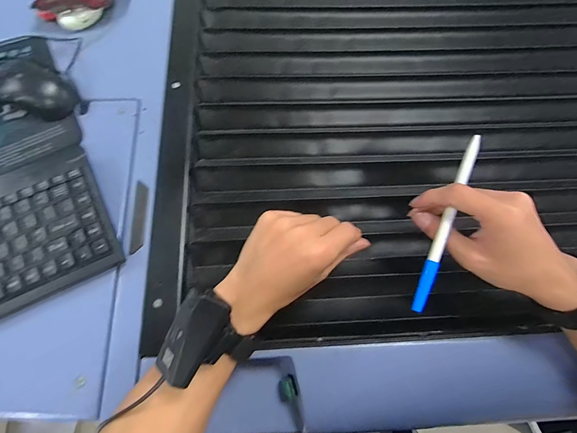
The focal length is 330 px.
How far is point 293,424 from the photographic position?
0.343 meters

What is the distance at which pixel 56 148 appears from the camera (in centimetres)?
39.1

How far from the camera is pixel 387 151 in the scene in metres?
0.430

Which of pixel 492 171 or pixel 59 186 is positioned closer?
pixel 59 186

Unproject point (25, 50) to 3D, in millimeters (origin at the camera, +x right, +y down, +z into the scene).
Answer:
(-359, -226, 450)

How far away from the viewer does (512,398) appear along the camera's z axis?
35.3 cm

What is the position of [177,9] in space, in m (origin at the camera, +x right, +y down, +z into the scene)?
(-0.161, -0.302, 0.482)

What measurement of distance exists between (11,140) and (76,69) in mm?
122

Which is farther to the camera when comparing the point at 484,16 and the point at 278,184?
the point at 484,16

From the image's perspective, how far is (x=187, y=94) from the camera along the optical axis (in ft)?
1.416

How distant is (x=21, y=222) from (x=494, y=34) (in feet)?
2.122

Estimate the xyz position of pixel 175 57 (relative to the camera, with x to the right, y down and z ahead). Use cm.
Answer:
(-15.3, -21.6, 45.0)

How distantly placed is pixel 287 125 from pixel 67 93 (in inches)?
10.99

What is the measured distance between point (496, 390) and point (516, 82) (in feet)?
1.310

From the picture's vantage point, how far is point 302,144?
1.396ft

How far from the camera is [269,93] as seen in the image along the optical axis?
439 mm

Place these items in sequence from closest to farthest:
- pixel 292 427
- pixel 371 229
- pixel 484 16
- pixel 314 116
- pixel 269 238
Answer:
pixel 269 238 < pixel 292 427 < pixel 371 229 < pixel 314 116 < pixel 484 16

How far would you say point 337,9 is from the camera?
1.701 feet

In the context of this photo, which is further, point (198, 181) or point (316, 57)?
point (316, 57)

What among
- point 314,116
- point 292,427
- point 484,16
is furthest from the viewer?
point 484,16

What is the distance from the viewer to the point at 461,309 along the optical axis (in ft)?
1.126

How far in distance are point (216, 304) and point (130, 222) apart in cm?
18.0

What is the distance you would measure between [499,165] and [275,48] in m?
0.344
